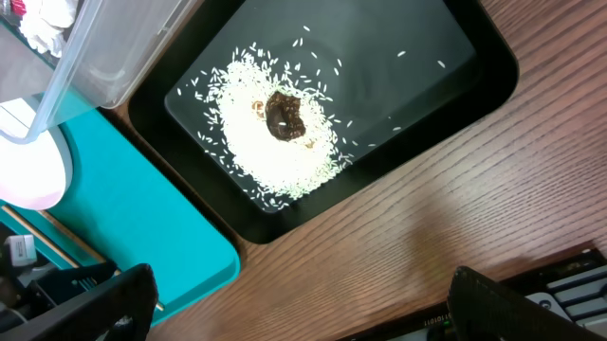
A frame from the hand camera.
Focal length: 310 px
Measure how far the black tray at pixel (437, 107) is from the gripper's fingertips.
A) 403 mm
B) 207 mm
B)
lateral offset of the teal tray at pixel (123, 207) from the gripper fingers?
A) right 232 mm
B) left 232 mm
B)
The teal tray at pixel (123, 207): how far in front of the fingers, along the direction the hand points?
A) 660 mm
B) 420 mm
C) 267 mm
D) 1039 mm
C)
